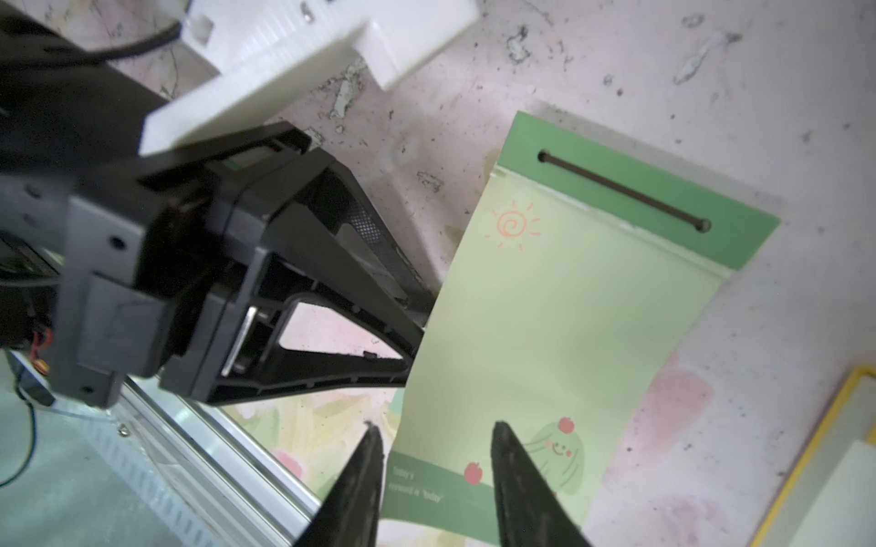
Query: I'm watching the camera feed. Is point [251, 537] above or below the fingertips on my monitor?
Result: In the picture, point [251, 537] is below the fingertips.
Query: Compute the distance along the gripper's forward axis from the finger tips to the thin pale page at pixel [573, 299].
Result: Approx. 4.4 centimetres.
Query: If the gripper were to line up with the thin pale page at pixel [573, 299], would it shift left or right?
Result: Should be right.
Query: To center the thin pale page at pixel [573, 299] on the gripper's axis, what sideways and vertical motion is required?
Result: Go 5.5 centimetres to the right and 2.2 centimetres up.
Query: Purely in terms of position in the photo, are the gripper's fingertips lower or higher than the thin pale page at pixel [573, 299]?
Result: The gripper's fingertips are lower in the photo.
